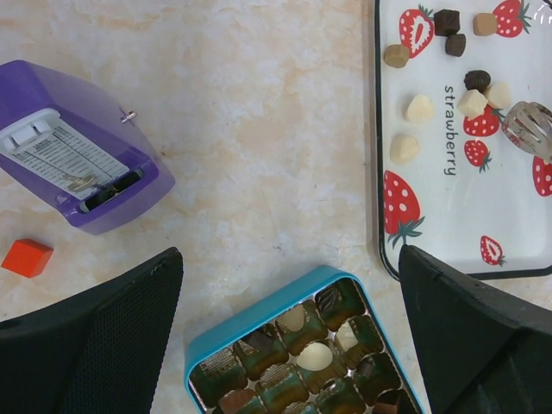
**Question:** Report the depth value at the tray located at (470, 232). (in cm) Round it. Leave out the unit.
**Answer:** 44

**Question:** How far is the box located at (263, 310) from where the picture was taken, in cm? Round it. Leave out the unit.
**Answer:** 35

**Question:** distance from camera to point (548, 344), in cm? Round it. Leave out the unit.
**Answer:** 6

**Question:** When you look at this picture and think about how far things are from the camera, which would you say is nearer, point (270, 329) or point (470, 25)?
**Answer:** point (270, 329)

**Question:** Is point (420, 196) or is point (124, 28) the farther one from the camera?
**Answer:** point (420, 196)

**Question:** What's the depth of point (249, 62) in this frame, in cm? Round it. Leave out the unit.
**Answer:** 39

